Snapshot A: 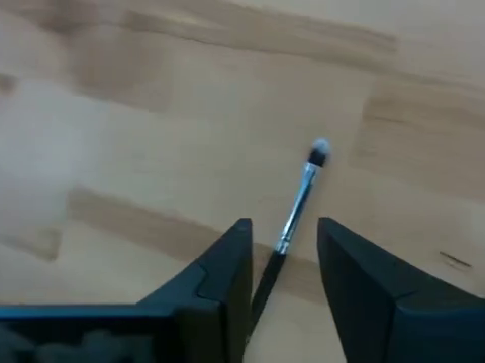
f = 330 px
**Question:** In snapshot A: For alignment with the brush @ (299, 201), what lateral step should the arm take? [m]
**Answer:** 0.007 metres right

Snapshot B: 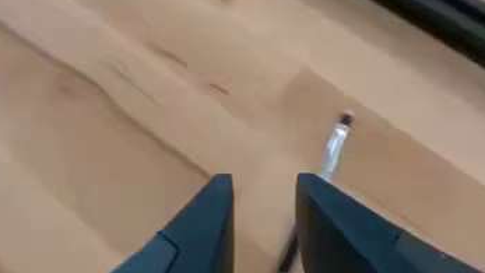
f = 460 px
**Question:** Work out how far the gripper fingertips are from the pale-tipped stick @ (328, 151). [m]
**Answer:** 0.119 metres

